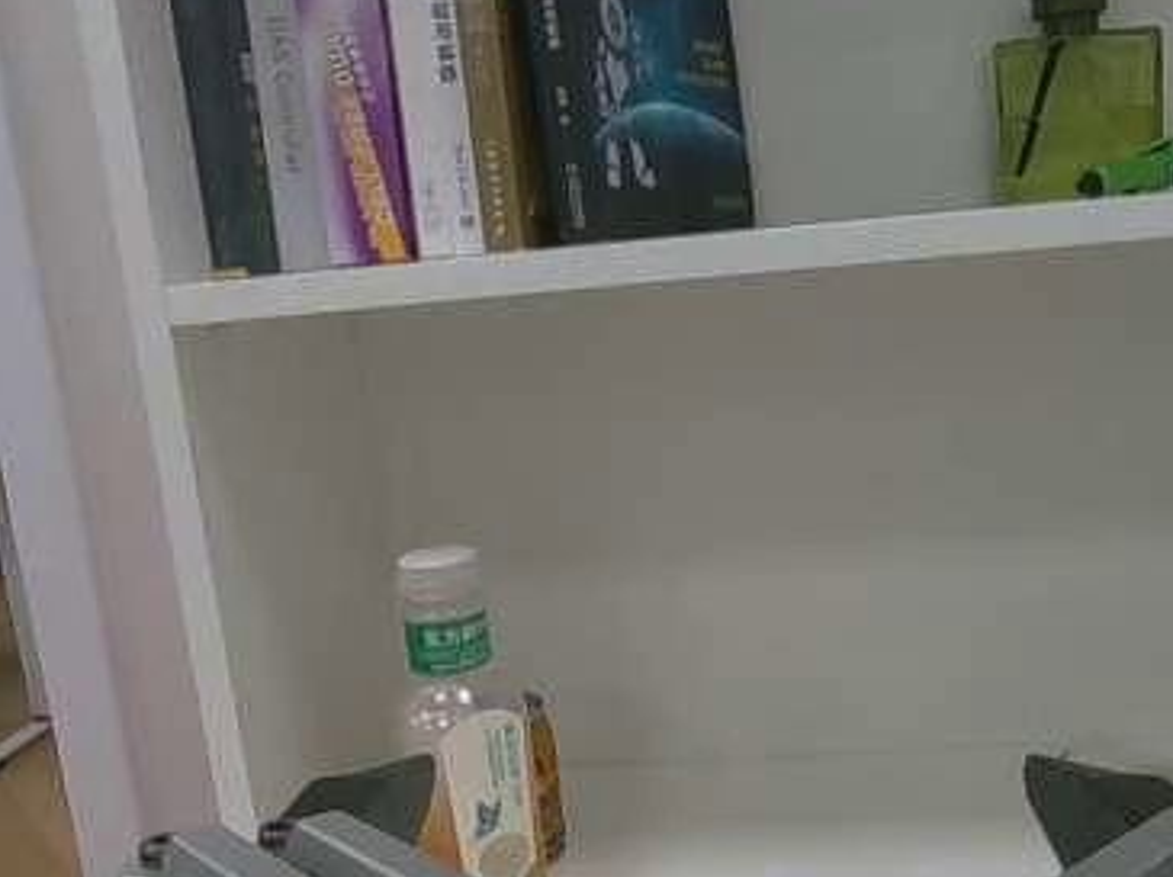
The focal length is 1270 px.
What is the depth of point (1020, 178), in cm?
71.7
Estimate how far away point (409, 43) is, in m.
0.593
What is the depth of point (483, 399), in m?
0.811
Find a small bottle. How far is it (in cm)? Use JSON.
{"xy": [1094, 117], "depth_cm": 70.1}
